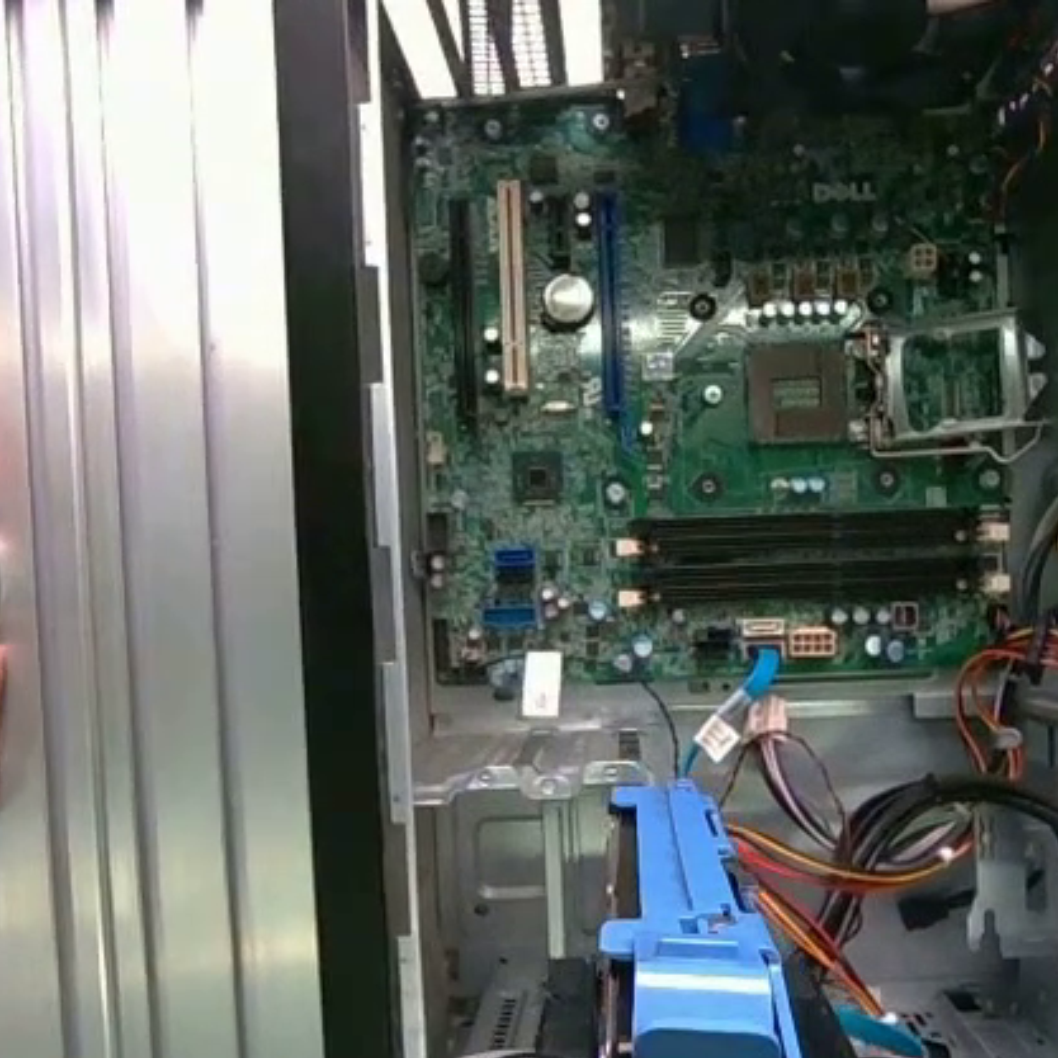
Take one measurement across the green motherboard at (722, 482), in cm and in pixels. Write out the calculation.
Physical size ≈ 21.8 cm
Edge pixels: (715, 148), (726, 673)
Size in pixels = √((726 − 715)² + (673 − 148)²) = 525 px
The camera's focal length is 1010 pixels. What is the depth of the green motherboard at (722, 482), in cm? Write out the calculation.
Depth = focal length × physical size / size in pixels = 1010 × 21.8 / 525 = 41.9 cm
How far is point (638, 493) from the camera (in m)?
0.419
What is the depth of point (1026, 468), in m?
0.429
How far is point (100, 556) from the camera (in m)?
0.439
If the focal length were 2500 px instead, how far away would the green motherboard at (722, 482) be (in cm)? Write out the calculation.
Depth = focal length × physical size / size in pixels = 2500 × 21.8 / 525 = 103.8 cm
